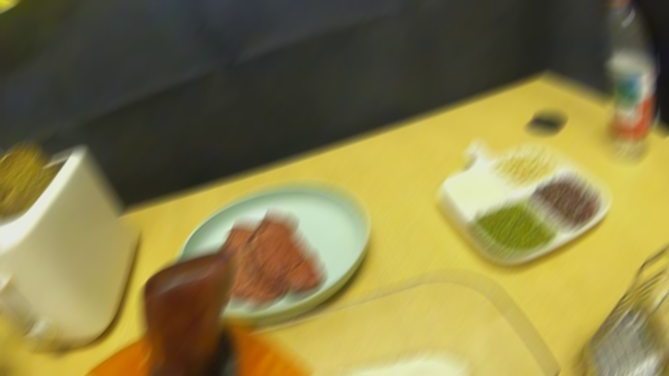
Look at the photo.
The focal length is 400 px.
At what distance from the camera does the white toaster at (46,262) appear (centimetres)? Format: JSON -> {"result_cm": 27.4}
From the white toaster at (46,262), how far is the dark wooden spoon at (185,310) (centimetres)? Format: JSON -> {"result_cm": 28.9}
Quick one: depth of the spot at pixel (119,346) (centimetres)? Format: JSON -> {"result_cm": 32.7}
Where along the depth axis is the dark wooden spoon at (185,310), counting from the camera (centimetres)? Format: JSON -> {"result_cm": 9.0}
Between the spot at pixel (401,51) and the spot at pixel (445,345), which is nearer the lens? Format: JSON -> {"result": "spot at pixel (445,345)"}
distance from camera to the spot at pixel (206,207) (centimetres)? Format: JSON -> {"result_cm": 55.5}
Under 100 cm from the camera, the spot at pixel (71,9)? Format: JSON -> {"result": true}
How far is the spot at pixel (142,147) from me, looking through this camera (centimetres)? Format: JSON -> {"result_cm": 57.8}
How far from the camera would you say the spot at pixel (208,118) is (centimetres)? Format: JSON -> {"result_cm": 58.8}
